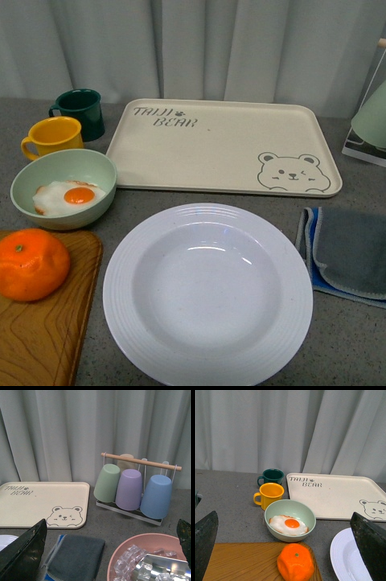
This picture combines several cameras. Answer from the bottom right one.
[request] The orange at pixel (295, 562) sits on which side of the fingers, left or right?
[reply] Right.
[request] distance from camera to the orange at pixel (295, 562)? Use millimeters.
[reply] 299 mm.
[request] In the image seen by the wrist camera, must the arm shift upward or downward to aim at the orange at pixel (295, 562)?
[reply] Down.
